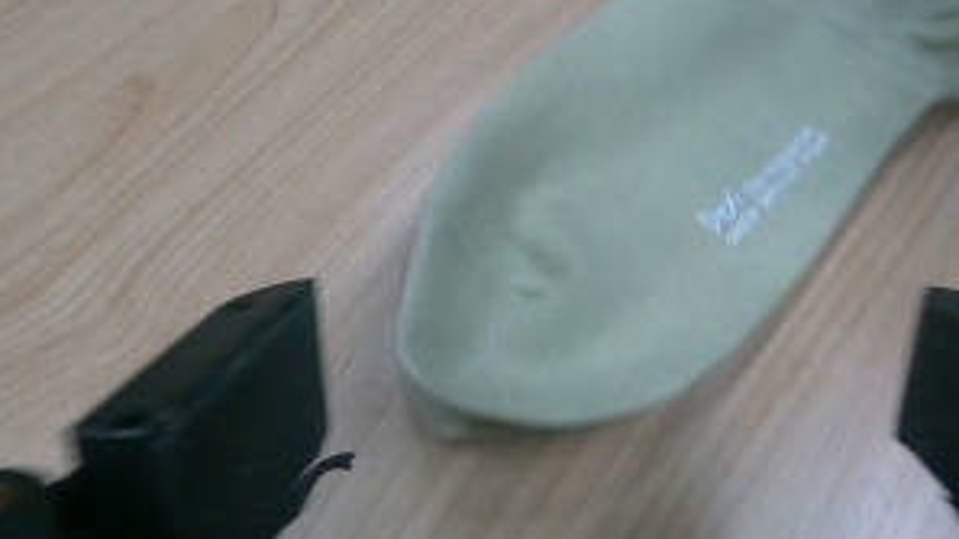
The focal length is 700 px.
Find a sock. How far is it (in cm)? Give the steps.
Pixel: (657, 175)
Opposite edges: (555, 47), (794, 283)
Span in pixels = sqrt((794 - 555)^2 + (283 - 47)^2) = 336 px
Real span ≈ 8.0 cm
Distance = focal length * real span / span in pixels = 700 * 8.0 / 336 = 16.7 cm
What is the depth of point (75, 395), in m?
0.139
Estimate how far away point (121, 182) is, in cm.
16.3
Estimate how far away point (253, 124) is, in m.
0.173
